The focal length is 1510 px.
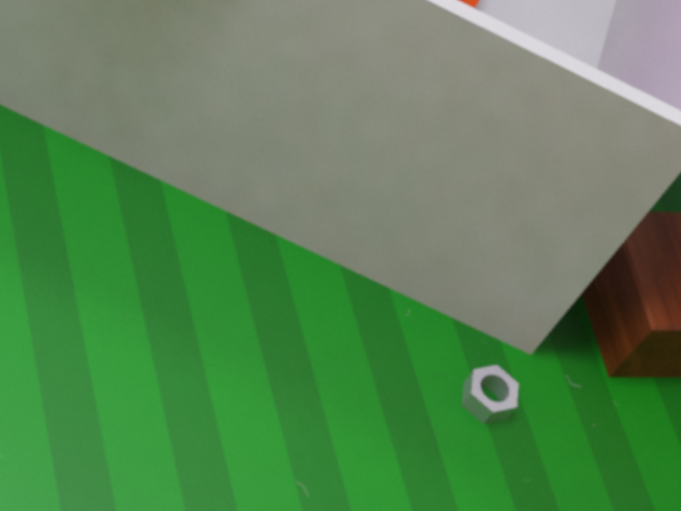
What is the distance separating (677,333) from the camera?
19.70 inches

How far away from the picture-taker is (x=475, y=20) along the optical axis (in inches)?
16.49

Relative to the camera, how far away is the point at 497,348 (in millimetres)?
512

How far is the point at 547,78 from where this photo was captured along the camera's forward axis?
42.5 centimetres

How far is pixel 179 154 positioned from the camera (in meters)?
0.49

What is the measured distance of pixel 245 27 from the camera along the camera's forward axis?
1.458 ft

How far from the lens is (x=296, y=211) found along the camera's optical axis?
49.7 centimetres

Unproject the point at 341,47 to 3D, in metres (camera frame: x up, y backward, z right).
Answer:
(0.060, -0.439, 0.000)

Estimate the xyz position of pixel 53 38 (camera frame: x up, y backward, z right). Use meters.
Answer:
(0.067, -0.471, -0.089)

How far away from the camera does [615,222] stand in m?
0.46

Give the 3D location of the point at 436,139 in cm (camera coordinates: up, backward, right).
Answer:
(3.5, -45.4, 2.9)

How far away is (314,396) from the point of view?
476 millimetres

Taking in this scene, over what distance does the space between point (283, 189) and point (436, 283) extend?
60mm
